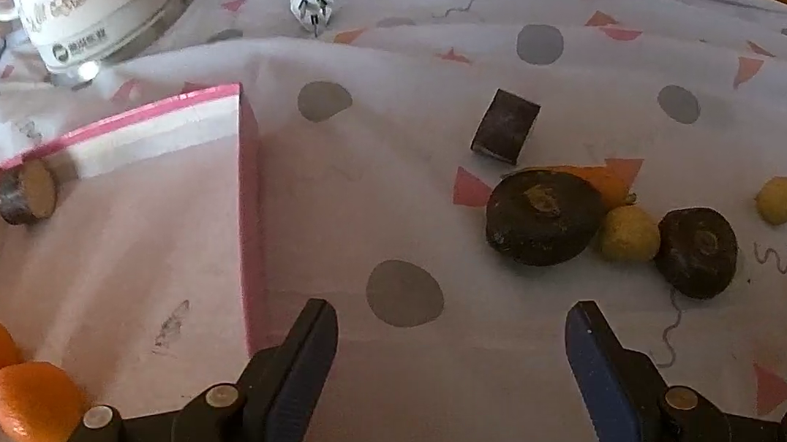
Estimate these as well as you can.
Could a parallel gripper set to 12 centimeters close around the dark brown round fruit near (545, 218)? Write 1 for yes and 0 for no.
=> 1
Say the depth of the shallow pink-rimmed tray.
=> About 15.9 centimeters.
